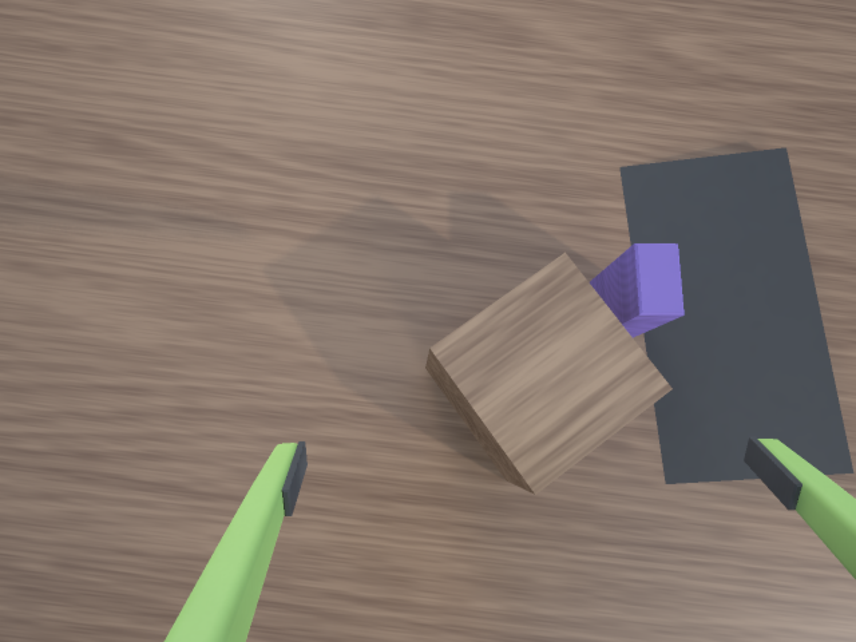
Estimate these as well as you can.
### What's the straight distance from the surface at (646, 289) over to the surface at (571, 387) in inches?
1.9

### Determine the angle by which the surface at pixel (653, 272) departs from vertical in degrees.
90

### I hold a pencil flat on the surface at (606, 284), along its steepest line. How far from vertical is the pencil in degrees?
0

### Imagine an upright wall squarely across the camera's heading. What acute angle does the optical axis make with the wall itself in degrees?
11

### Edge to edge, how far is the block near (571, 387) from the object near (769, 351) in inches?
0.7

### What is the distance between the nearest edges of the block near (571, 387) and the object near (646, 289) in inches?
0.4

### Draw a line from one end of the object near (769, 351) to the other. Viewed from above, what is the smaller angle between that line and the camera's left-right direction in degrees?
86

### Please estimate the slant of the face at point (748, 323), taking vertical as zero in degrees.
81

